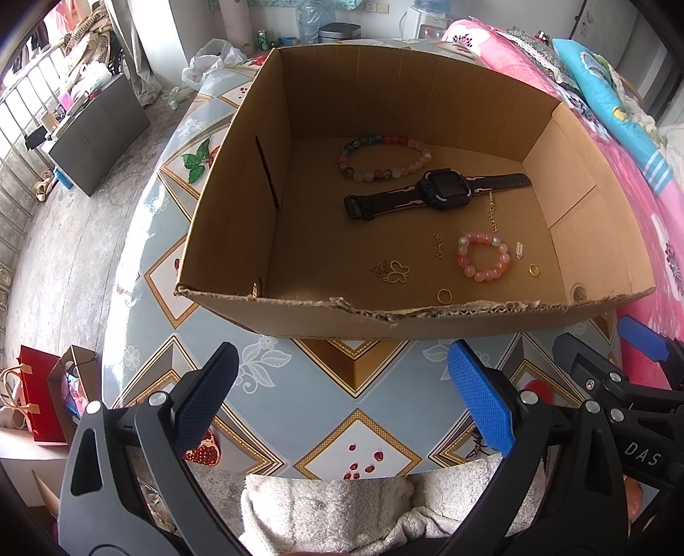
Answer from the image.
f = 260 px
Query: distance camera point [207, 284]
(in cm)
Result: 10.4
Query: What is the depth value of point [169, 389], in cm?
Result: 16.6
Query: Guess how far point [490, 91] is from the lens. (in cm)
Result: 18.8
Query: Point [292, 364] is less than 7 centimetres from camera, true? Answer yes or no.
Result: No.
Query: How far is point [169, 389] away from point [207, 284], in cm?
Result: 14.0
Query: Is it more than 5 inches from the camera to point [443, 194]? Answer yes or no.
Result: Yes.
